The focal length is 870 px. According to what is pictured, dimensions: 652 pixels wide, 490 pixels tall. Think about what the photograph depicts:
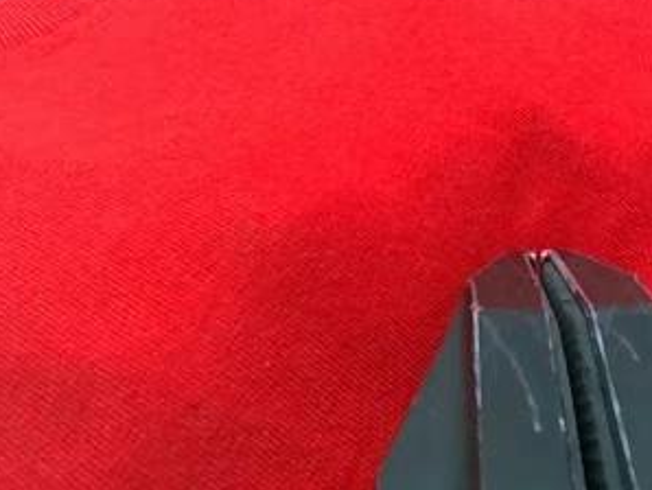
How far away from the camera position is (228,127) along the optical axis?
0.117 meters

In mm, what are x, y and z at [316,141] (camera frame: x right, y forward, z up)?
(-1, 112, 13)

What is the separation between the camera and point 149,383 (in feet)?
0.303

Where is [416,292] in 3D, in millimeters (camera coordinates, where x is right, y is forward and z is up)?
(10, 98, -5)

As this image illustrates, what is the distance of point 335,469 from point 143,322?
0.026m

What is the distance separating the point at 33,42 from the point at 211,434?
8.5 cm

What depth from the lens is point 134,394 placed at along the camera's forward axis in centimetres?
9.2

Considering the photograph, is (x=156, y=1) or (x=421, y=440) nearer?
(x=421, y=440)

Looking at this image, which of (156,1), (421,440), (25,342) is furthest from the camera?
(156,1)

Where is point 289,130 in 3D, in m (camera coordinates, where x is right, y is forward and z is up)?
(-0.004, 0.114, 0.015)

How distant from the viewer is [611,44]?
0.116 m

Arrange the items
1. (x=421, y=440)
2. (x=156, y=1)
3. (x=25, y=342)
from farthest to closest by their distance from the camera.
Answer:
(x=156, y=1) > (x=25, y=342) > (x=421, y=440)

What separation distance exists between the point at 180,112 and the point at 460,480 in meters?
0.076

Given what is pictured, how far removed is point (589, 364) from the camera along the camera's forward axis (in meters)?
0.068

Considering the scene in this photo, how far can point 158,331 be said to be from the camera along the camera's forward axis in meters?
0.096

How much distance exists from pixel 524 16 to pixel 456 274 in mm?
45

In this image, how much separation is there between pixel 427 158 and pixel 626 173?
25mm

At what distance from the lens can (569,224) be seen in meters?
0.102

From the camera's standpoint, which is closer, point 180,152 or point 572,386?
point 572,386

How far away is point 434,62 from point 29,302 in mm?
60

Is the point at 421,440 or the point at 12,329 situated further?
the point at 12,329

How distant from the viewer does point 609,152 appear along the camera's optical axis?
0.347ft

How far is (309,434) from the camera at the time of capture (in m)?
0.090
